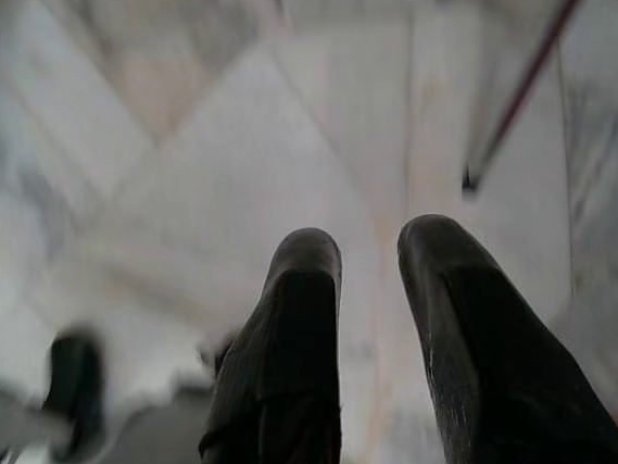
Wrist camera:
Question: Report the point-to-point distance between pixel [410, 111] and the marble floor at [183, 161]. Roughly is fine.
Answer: Approx. 14 inches.

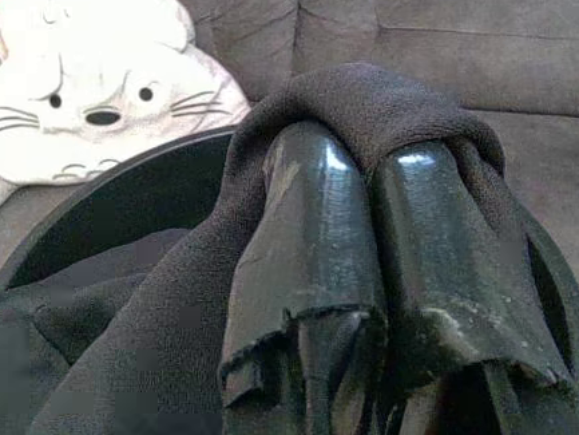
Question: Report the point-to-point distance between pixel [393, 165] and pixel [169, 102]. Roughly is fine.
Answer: Approx. 27 inches.

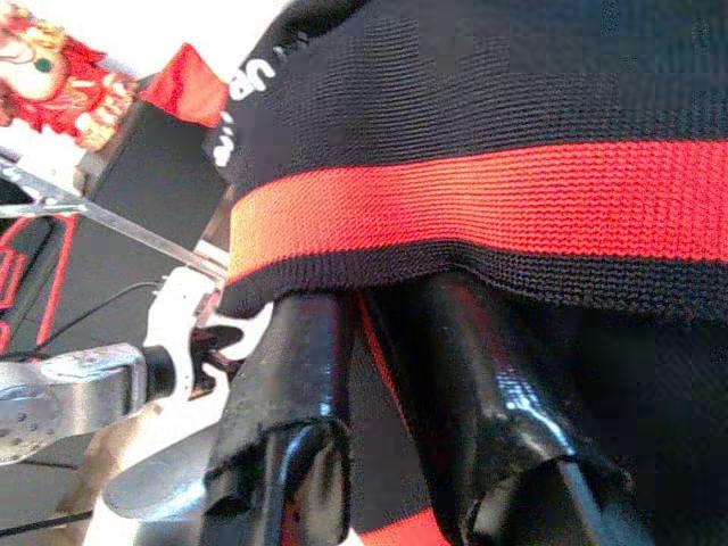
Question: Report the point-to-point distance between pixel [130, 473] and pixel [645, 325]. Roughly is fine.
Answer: Approx. 17 inches.

